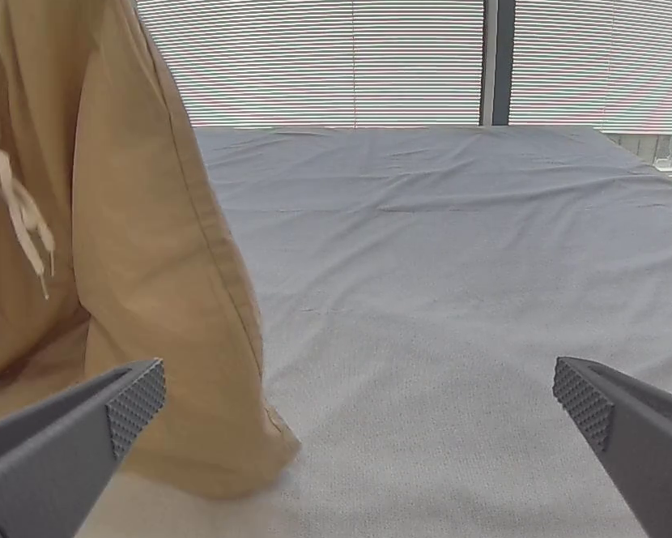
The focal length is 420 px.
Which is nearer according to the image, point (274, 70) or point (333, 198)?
point (333, 198)

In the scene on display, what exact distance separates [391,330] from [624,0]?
1461mm

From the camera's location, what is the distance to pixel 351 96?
4.781ft

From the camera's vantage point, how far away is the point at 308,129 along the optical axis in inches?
53.67

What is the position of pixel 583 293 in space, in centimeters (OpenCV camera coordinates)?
(34.5, 4.9, 54.8)

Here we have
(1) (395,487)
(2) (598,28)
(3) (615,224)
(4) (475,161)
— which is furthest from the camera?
(2) (598,28)

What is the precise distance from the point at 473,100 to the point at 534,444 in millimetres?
1371

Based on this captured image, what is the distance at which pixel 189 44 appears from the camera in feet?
4.481

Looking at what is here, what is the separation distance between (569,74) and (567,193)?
72.2 centimetres

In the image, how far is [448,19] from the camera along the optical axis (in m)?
1.289

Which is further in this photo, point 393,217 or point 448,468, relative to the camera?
point 393,217

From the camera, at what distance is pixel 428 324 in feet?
1.738

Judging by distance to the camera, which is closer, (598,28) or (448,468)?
(448,468)

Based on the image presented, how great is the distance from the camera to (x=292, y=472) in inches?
14.81

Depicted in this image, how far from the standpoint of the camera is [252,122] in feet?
4.985

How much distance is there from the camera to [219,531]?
0.330 m

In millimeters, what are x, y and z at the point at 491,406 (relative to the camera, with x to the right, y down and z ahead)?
(154, 144, 417)

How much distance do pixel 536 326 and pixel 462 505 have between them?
0.842 feet

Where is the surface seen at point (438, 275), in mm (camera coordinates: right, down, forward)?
(151, 12, 623)

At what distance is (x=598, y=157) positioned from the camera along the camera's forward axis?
102.3 cm

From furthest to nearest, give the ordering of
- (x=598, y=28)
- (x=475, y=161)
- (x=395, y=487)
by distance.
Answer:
(x=598, y=28), (x=475, y=161), (x=395, y=487)

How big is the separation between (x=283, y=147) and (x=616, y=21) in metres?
1.252

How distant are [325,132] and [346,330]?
94.5cm
